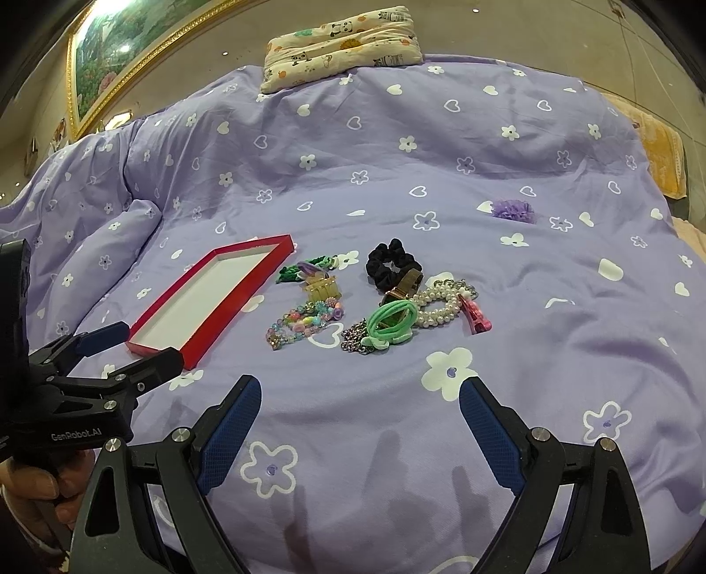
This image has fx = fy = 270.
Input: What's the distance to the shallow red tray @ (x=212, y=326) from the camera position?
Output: 29.3 cm.
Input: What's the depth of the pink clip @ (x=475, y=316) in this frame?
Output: 22.9 cm.
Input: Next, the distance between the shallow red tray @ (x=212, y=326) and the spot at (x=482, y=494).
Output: 31.5 cm.
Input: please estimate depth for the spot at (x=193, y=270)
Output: 47.1 cm.
